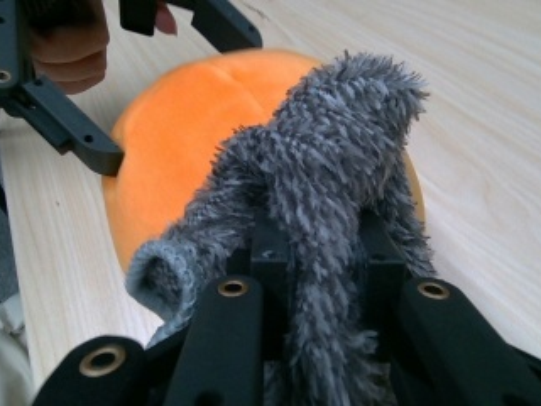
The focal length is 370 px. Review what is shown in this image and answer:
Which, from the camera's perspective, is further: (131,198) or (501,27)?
(501,27)

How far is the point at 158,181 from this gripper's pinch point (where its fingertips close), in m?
0.05

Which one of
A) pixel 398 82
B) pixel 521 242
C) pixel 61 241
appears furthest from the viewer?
pixel 61 241

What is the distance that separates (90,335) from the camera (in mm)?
182

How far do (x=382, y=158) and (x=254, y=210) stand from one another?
0.03 m

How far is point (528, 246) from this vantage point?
17.6 centimetres

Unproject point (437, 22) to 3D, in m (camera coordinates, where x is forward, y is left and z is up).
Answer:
(0.308, -0.141, 0.153)

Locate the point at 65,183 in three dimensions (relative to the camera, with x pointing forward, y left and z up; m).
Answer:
(0.254, 0.142, 0.014)

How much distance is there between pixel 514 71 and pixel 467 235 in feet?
0.49

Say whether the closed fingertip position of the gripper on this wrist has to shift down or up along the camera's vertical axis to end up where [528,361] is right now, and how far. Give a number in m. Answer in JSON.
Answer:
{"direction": "down", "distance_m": 0.018}

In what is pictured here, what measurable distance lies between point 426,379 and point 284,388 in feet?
0.09

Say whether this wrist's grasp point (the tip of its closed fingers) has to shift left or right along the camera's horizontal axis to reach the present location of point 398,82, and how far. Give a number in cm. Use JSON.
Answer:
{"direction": "right", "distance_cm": 1.8}

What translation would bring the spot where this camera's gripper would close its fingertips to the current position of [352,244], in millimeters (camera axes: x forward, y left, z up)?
(-35, -7, 0)

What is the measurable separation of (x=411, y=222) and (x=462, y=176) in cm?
13.3

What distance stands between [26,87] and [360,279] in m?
0.14

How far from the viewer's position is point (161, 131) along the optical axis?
0.12 metres

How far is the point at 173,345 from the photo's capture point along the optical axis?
6.8 cm

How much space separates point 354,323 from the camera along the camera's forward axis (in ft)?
0.24

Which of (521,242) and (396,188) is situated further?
(521,242)

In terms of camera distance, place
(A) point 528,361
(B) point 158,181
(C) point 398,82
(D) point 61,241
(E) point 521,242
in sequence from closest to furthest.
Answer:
(A) point 528,361 < (C) point 398,82 < (B) point 158,181 < (E) point 521,242 < (D) point 61,241

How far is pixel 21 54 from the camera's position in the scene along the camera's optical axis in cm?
14.1

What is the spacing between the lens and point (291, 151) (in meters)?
0.08

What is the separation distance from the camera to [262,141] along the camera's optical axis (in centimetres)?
8.2

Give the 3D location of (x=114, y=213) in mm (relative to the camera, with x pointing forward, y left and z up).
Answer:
(142, 61, -4)

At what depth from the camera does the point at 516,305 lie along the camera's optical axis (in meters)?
0.16

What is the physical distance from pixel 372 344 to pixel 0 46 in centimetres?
16.1

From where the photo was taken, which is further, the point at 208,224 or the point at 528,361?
the point at 208,224
